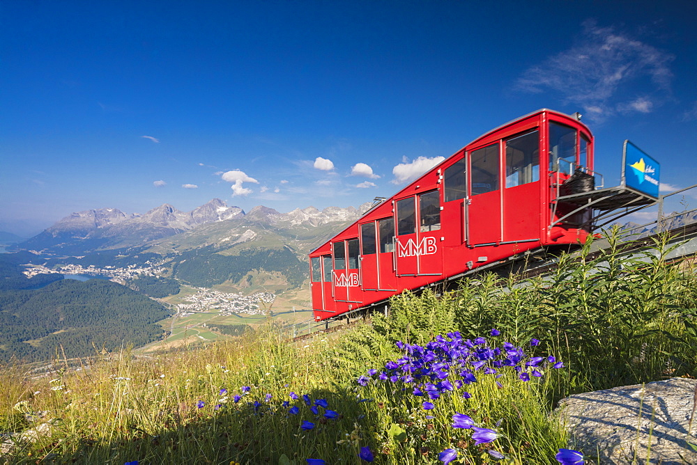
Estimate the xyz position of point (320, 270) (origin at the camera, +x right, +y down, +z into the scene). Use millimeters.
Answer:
(-1355, 1823, 14562)

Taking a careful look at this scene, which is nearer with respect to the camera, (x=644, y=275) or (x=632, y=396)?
(x=632, y=396)

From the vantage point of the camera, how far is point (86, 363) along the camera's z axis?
14.9 feet

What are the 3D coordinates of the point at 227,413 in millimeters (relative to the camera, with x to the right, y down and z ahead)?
(-1068, 1604, 2680)

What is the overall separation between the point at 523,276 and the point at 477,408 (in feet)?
20.6

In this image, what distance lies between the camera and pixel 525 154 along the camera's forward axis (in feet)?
23.4

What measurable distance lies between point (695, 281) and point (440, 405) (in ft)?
10.2

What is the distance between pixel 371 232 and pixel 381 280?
176cm

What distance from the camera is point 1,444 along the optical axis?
2318 millimetres

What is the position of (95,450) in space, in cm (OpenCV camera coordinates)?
(-190, 164, 228)

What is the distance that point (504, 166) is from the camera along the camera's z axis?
7301mm

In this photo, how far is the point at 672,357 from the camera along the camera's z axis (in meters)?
2.20

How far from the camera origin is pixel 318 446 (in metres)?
1.87

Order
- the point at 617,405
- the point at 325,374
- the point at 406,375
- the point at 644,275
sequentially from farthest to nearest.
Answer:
1. the point at 325,374
2. the point at 644,275
3. the point at 406,375
4. the point at 617,405

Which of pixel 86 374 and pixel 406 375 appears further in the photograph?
pixel 86 374

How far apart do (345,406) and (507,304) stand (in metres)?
2.18

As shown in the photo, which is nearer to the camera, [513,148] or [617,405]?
[617,405]

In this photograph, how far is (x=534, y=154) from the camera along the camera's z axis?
22.9 feet

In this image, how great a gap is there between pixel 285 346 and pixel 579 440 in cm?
400

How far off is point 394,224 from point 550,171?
4484mm

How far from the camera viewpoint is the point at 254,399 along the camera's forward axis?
3.12 meters

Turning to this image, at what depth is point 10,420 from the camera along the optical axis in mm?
3750

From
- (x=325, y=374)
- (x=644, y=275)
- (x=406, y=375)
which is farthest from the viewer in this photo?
(x=325, y=374)
